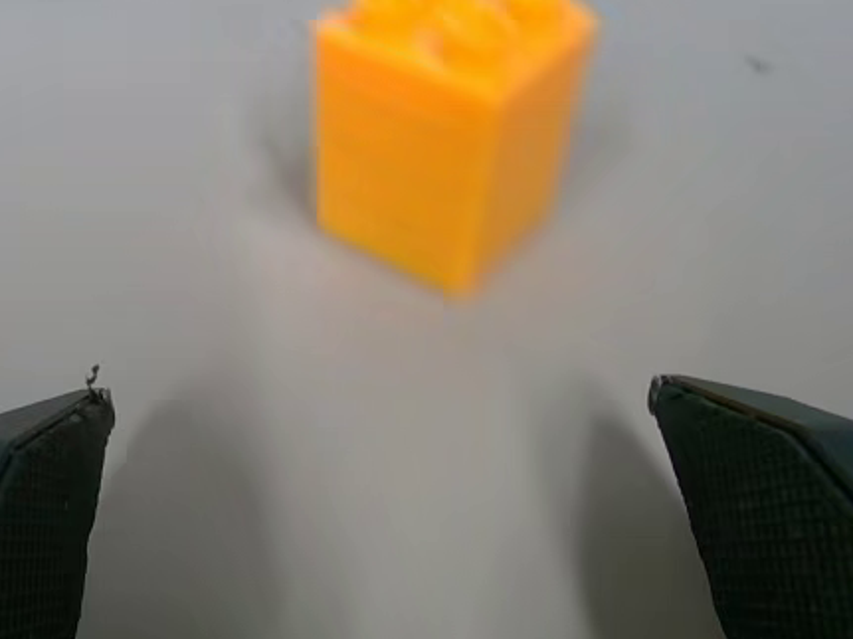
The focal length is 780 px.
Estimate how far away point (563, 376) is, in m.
0.114
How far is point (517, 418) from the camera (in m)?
0.110
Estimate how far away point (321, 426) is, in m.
0.110
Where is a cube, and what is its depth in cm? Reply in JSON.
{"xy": [452, 99], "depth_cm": 10.1}
